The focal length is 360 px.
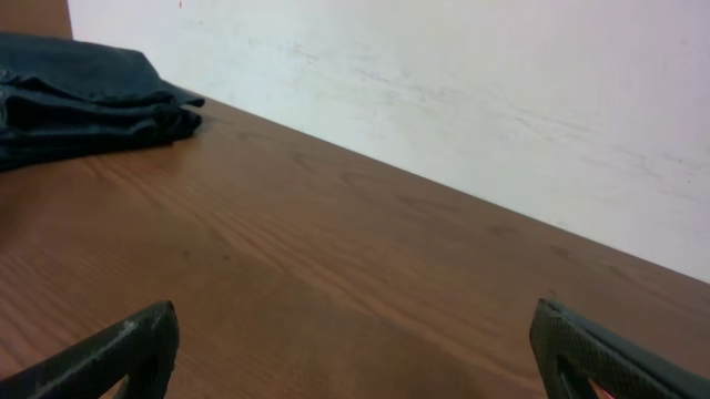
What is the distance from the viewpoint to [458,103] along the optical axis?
1.831ft

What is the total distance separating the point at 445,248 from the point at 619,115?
30.0 centimetres

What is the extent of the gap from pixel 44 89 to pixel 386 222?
0.452 meters

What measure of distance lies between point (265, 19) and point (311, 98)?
0.160m

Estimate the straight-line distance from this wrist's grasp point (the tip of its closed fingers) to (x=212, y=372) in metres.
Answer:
0.208

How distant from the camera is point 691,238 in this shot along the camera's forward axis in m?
0.498

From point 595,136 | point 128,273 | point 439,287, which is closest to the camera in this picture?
point 128,273

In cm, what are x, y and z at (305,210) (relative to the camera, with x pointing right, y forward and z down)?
(-5.9, 46.3, 1.5)

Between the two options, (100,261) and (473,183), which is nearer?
(100,261)

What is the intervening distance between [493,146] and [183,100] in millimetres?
493

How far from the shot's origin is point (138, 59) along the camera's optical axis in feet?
1.960

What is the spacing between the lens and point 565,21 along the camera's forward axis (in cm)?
46.6

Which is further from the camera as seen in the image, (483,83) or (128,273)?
(483,83)

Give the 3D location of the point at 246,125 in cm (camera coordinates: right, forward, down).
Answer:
(-19.6, 67.2, -13.5)

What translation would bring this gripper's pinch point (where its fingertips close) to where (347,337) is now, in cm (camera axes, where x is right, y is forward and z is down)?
(-0.3, 21.0, 8.4)

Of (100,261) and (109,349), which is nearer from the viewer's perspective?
(109,349)

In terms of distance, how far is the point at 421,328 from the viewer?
0.331 meters

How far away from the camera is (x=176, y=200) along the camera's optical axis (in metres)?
0.425

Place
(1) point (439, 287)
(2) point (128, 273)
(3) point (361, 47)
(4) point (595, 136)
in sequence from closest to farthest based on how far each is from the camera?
(2) point (128, 273) → (1) point (439, 287) → (4) point (595, 136) → (3) point (361, 47)

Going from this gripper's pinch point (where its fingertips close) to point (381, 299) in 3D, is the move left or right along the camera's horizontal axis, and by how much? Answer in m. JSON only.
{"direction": "right", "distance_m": 0.029}

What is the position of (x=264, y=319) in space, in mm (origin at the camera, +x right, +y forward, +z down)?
(-74, 304, 103)

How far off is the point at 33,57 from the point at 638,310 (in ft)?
2.721

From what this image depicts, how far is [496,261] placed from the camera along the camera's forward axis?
45.0cm

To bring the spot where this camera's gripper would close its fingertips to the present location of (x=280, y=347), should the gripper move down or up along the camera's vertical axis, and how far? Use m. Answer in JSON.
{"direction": "down", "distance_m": 0.083}

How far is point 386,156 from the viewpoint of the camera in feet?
2.113

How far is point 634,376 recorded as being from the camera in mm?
62

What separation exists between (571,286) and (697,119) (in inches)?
10.44
